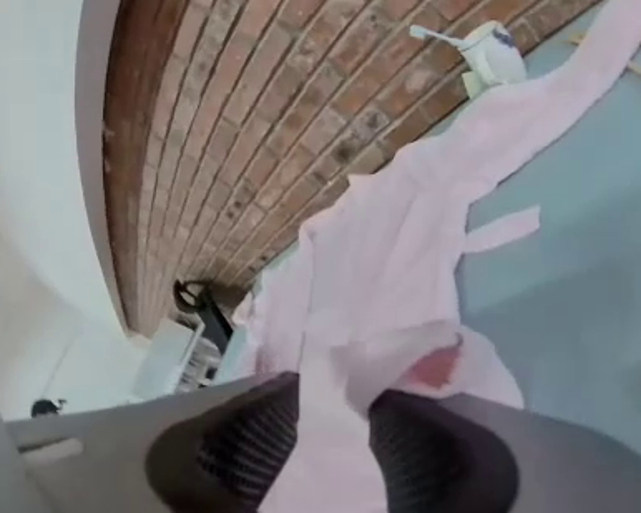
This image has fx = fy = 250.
The distance of the spot at (327, 434) from the cup at (492, 52) is about 511 millimeters.
The depth of the cup at (492, 52) is 234 millimeters.
Measured point to point, the spot at (367, 37) and the spot at (447, 156) are 249 millimeters apart.
The camera's distance to the spot at (352, 146) is greater than its distance to the spot at (327, 434) by 271 millimeters.
The camera is separated from the spot at (460, 176) by 270 millimeters.
The camera's distance to the spot at (367, 37) comes out to 335 millimeters.
